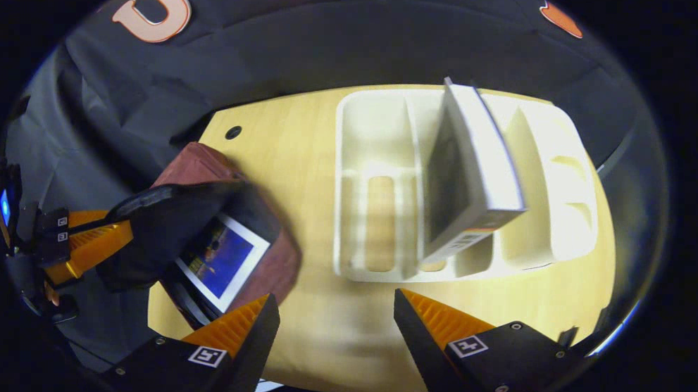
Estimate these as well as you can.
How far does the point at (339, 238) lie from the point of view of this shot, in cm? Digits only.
23.6

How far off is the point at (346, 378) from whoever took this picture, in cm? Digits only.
25.3

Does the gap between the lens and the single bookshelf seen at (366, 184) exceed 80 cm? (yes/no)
no

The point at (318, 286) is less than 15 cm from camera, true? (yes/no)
no

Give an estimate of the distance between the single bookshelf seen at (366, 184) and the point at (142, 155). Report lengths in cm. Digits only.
58.7

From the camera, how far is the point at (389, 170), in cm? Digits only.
38.5

